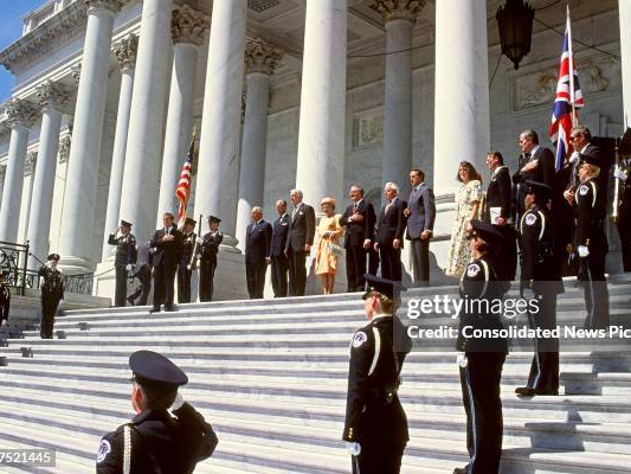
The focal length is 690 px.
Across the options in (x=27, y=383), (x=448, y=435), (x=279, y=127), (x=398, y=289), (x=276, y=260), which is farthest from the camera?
(x=279, y=127)

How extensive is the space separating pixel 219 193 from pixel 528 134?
934 cm

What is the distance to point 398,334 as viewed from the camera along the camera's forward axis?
480cm

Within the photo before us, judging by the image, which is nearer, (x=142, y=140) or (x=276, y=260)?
(x=276, y=260)

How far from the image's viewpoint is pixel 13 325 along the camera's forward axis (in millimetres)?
16445

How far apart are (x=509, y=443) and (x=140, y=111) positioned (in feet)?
55.0

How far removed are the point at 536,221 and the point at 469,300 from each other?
201 centimetres

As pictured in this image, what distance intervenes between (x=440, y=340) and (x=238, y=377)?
280 centimetres

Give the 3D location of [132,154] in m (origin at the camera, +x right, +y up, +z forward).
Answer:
(-5.30, 2.38, 19.96)

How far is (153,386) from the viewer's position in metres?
3.03

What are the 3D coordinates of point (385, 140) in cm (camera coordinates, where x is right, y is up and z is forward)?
(211, 291, 2072)

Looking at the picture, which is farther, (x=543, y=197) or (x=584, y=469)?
(x=543, y=197)

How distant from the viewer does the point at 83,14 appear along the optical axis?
28507mm

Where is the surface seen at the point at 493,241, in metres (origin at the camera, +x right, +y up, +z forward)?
(1.40, -0.03, 5.40)

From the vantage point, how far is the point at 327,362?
28.9 ft

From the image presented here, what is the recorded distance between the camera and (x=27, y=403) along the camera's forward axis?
10676 millimetres

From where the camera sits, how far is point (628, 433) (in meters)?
5.30

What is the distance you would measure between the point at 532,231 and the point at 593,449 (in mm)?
2228

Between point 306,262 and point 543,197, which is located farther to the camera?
point 306,262

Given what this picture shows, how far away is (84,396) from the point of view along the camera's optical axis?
1017 cm

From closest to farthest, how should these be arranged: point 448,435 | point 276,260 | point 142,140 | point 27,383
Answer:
point 448,435 → point 27,383 → point 276,260 → point 142,140

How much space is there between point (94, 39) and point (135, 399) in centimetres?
2174

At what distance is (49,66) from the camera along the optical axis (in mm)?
30924
